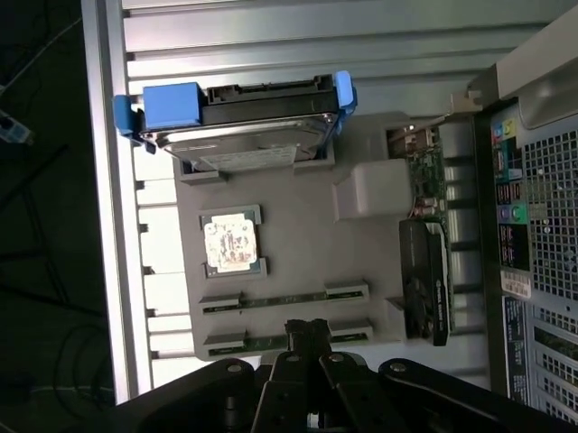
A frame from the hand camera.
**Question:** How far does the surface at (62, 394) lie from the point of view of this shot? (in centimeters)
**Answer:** 118.5

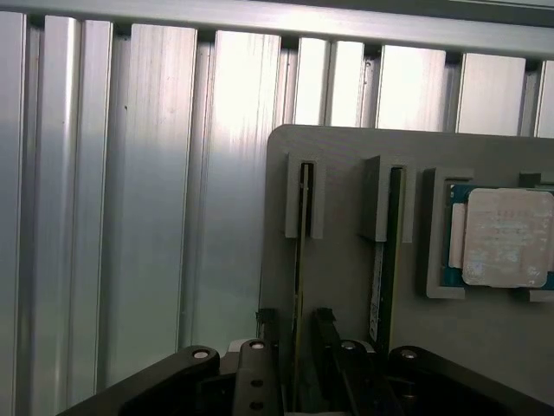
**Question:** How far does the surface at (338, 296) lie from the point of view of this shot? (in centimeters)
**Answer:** 16.0

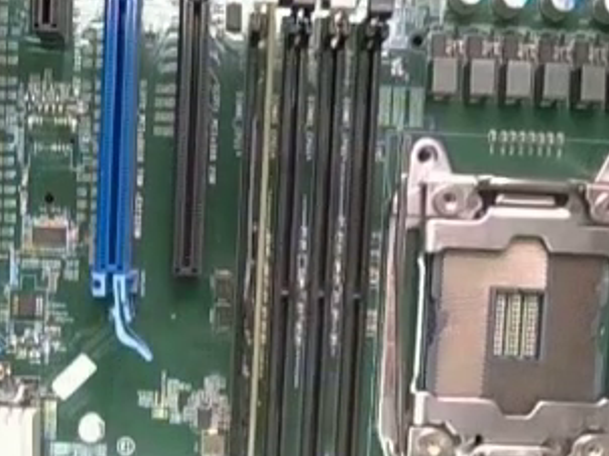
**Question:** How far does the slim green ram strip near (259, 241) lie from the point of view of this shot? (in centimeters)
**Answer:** 22.7

